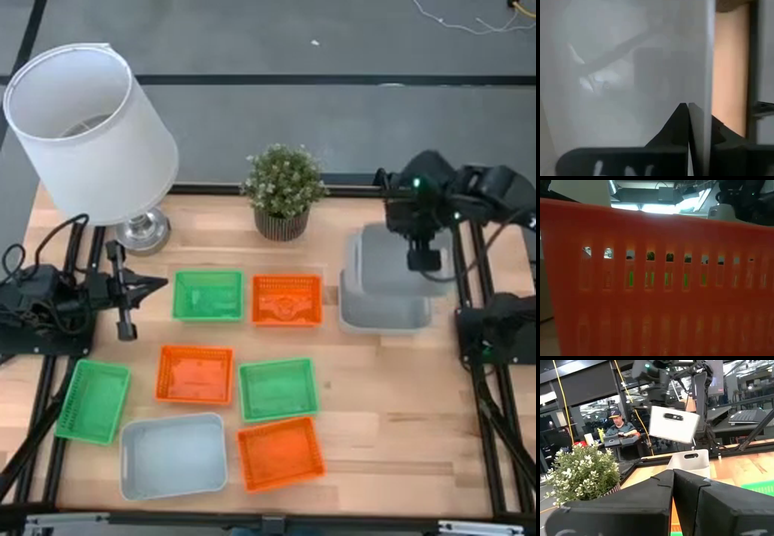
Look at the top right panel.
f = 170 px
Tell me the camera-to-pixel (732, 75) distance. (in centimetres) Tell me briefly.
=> Looks like 30.7 centimetres.
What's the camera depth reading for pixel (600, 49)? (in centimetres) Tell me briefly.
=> Around 19.6 centimetres.
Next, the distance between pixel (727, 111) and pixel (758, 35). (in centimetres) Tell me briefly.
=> approx 16.4 centimetres
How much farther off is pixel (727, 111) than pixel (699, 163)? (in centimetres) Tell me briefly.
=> About 23.7 centimetres.
